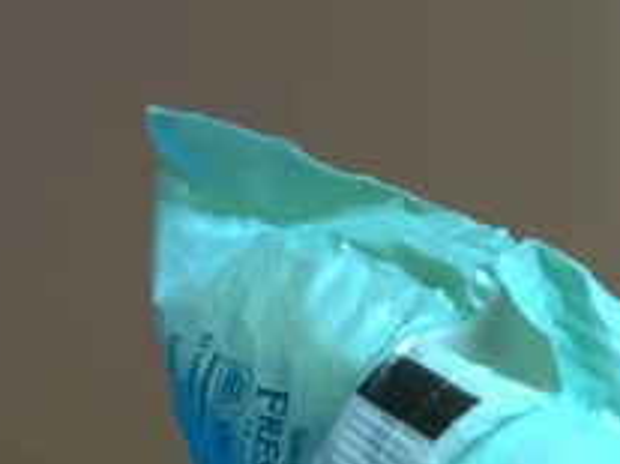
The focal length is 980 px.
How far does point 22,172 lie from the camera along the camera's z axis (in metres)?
0.243

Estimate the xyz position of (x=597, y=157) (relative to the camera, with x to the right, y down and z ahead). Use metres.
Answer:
(0.089, -0.023, 0.294)

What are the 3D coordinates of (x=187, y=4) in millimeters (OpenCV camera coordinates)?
(-26, -50, 228)

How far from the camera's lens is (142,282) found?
0.274 meters

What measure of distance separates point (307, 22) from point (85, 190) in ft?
0.222

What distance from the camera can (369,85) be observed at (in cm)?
25.5

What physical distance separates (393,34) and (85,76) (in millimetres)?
74

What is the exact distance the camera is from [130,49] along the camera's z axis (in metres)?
0.231

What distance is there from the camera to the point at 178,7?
0.228 m

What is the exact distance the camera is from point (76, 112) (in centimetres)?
23.7

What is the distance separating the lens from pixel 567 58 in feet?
0.880

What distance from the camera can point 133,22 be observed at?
0.227 metres

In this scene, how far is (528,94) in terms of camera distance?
27.2cm

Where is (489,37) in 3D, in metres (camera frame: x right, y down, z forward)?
(0.048, -0.051, 0.257)
